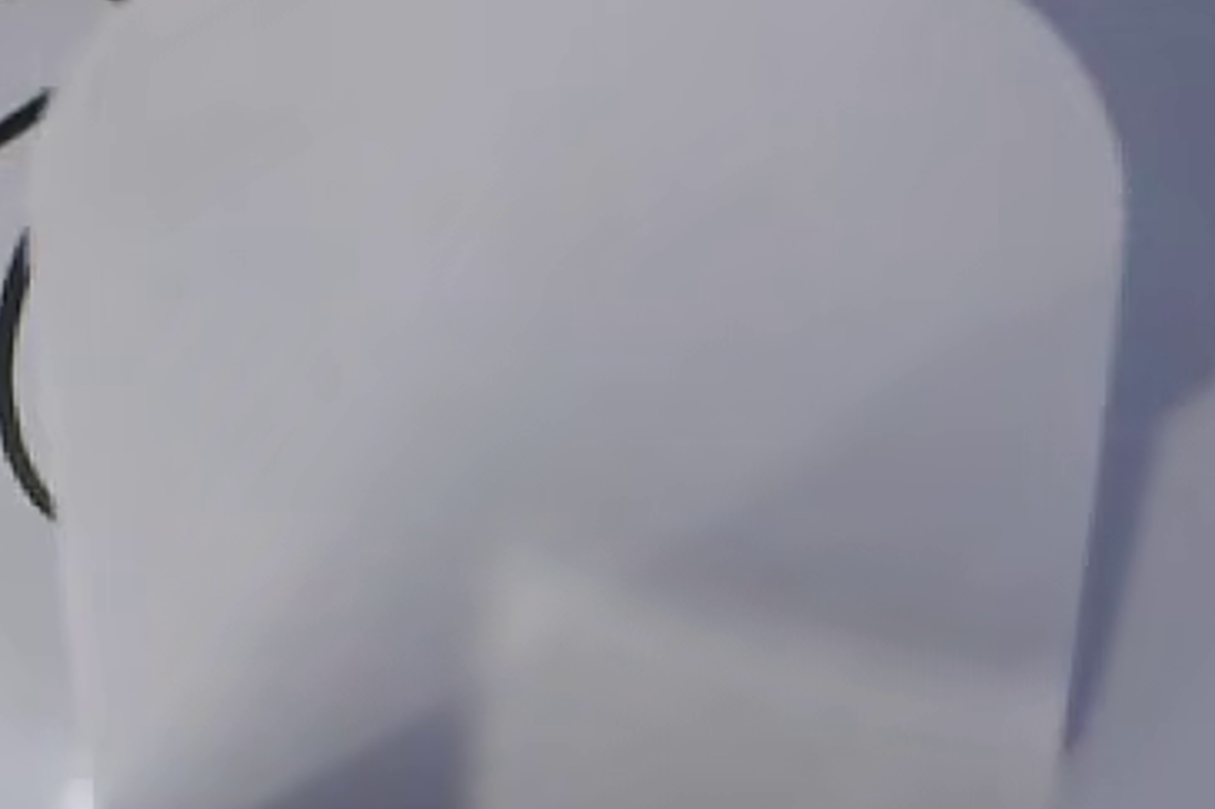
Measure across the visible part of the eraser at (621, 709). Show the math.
Actual span ≈ 5.9 cm
Edges: (84, 709), (1060, 709)
Span in pixels = 1060 - 84 = 976 px
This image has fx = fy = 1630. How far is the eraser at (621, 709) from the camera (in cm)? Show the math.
Distance from the camera = focal length · actual span / span in pixels = 1630 · 5.9 / 976 = 9.9 cm
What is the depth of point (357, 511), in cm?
9.5
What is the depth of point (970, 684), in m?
0.10
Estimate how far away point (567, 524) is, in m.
0.10
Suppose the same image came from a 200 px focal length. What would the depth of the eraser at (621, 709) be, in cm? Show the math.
Distance from the camera = focal length · actual span / span in pixels = 200 · 5.9 / 976 = 1.2 cm
